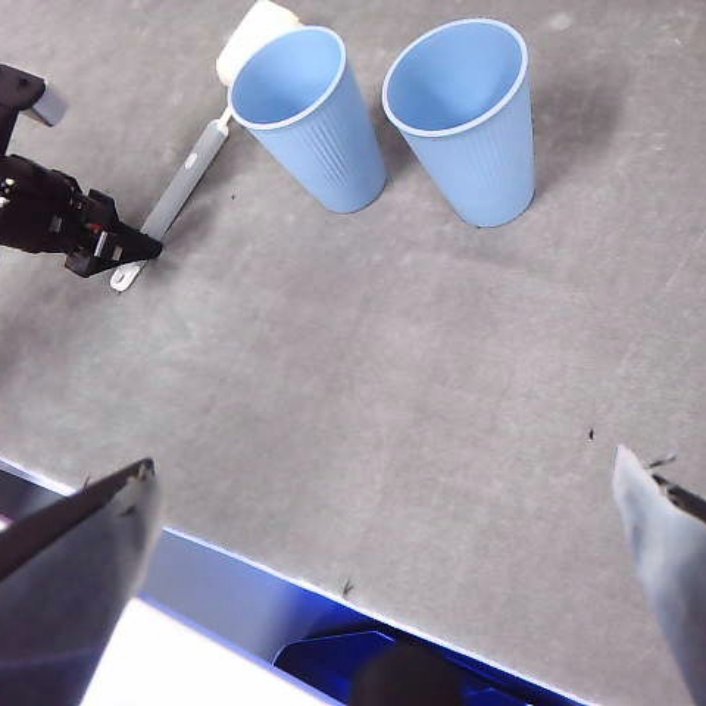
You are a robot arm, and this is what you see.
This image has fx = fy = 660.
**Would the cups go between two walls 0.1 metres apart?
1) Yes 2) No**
1) Yes

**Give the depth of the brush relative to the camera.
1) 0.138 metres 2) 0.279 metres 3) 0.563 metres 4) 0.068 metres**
3) 0.563 metres

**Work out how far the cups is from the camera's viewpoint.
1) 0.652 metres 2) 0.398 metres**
2) 0.398 metres

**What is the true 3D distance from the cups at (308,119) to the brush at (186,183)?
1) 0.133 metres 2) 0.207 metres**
2) 0.207 metres

